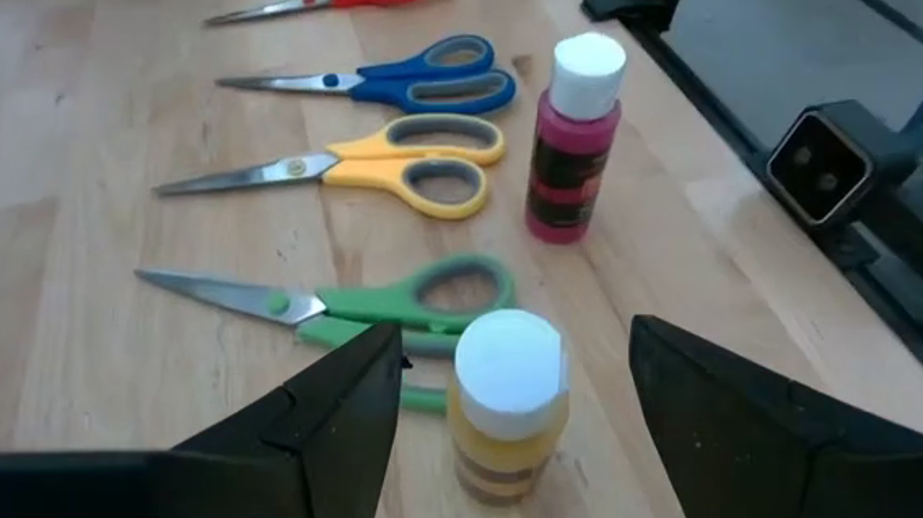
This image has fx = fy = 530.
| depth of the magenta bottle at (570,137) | 20.7 centimetres |
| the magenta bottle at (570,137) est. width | 3.1 centimetres |
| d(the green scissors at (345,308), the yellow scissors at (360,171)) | 8.4 centimetres |
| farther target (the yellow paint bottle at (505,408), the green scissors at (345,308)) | the green scissors |
